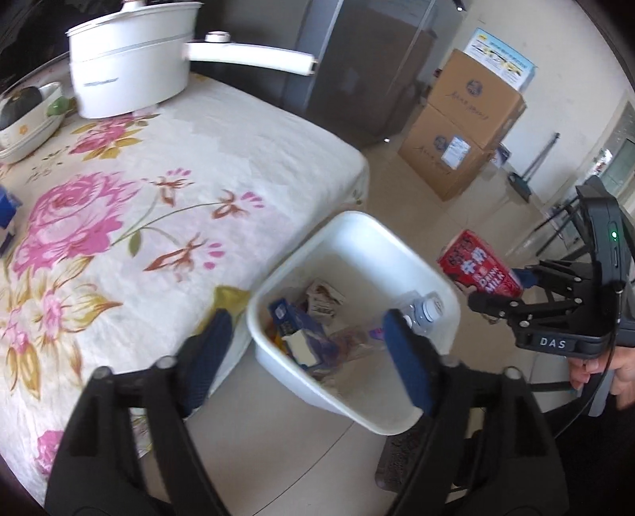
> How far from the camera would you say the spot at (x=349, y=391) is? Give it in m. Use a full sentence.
The camera is separated from the spot at (x=349, y=391) by 0.397 m.
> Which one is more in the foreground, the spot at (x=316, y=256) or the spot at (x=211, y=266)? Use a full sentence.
Measured from the camera, the closer of the spot at (x=316, y=256) and the spot at (x=211, y=266) is the spot at (x=211, y=266).
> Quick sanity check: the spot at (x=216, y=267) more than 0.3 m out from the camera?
no
